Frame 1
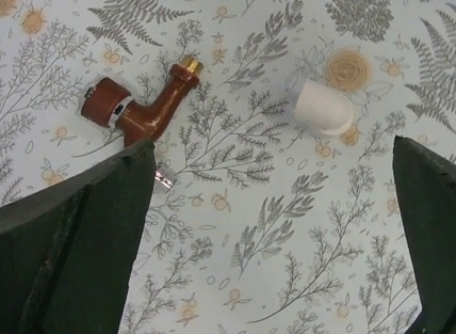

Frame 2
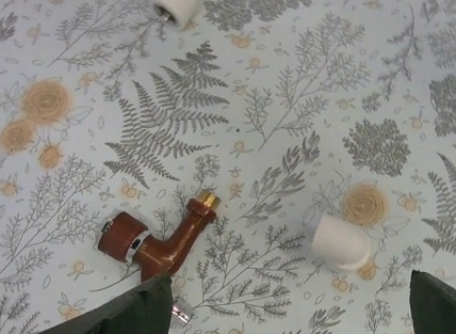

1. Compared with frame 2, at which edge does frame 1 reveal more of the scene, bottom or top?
Bottom.
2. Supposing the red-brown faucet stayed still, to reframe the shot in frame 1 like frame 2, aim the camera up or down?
Up.
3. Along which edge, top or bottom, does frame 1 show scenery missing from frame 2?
Bottom.
